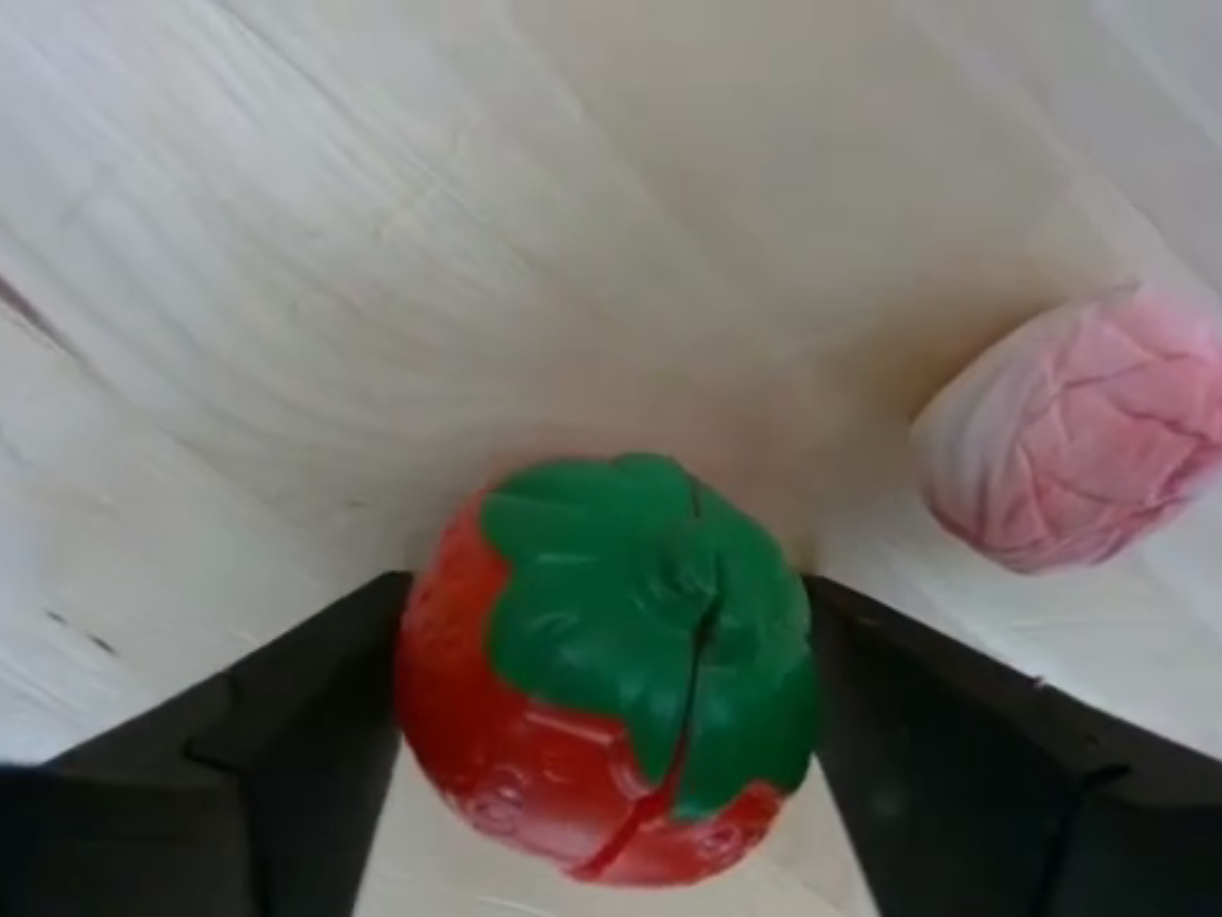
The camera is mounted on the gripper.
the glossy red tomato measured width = 4.0 centimetres.
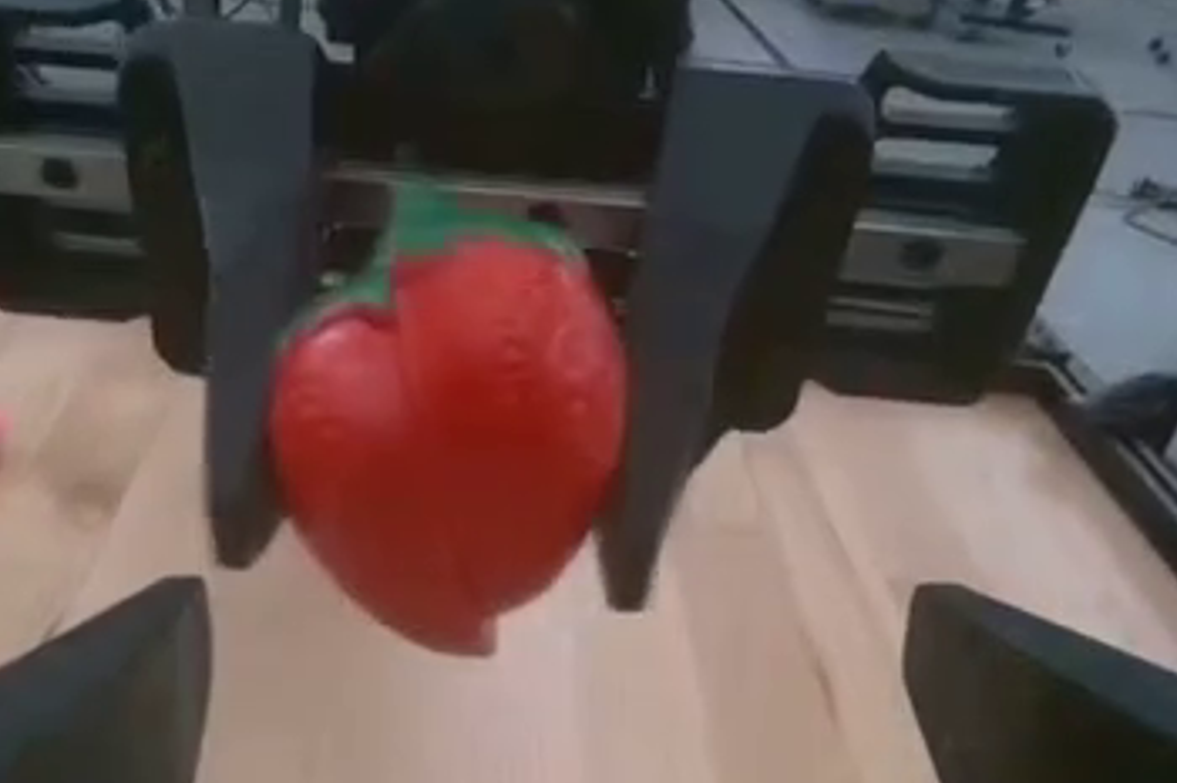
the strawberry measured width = 3.9 centimetres.
